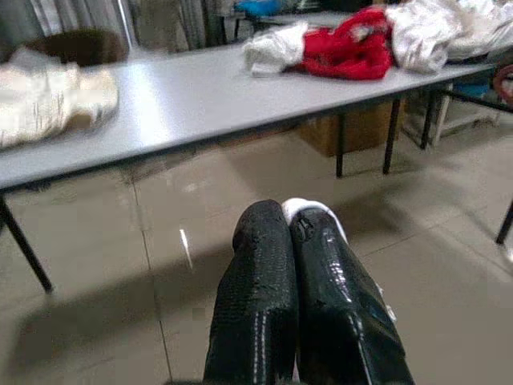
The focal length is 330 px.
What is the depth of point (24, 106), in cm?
57.5
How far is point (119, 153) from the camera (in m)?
0.440
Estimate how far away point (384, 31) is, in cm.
69.5
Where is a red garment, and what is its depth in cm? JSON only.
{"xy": [351, 51], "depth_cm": 67.0}
